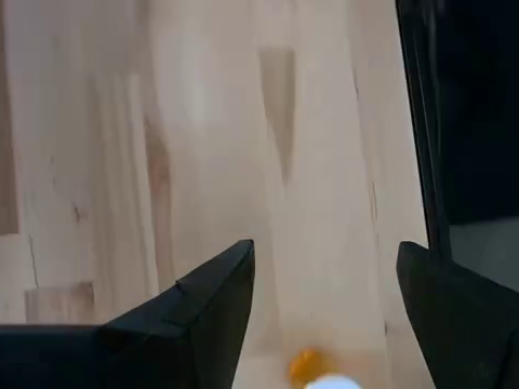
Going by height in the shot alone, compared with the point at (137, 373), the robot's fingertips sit higher.
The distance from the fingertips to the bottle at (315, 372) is 20.9 centimetres.
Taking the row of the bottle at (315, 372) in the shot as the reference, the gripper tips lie above it.
